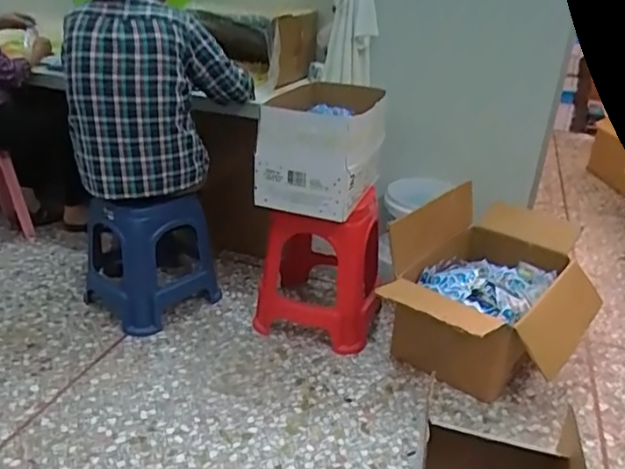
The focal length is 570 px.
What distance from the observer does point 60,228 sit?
2377 millimetres

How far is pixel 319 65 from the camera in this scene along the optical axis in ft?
7.19

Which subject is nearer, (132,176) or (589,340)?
(132,176)

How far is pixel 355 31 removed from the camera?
188.6cm

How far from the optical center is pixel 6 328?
178.1 cm

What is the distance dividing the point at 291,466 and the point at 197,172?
897mm

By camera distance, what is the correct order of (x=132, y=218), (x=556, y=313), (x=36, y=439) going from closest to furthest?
1. (x=36, y=439)
2. (x=556, y=313)
3. (x=132, y=218)

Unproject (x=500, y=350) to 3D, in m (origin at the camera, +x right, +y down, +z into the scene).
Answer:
(0.517, 0.319, 1.551)

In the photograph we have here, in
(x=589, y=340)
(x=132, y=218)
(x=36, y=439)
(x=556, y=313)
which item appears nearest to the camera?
(x=36, y=439)

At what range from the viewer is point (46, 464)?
1336 mm

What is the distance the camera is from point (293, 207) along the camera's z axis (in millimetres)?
1555

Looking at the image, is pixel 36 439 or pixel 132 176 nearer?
pixel 36 439

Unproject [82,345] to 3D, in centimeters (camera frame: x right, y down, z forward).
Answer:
(-70.4, 33.9, 172.6)

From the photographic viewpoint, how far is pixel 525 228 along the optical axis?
7.188 ft

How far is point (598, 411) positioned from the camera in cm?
161.2

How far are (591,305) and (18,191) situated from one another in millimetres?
2184

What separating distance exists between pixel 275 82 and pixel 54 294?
108.5 cm

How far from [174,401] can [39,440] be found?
1.104 feet

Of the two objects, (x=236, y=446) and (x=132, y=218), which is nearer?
(x=236, y=446)

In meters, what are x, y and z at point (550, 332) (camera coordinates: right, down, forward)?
(0.644, 0.264, 1.526)

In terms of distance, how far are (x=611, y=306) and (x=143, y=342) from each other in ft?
5.50

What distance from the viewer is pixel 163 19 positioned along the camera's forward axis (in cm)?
152.5

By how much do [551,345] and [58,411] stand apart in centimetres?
133.1
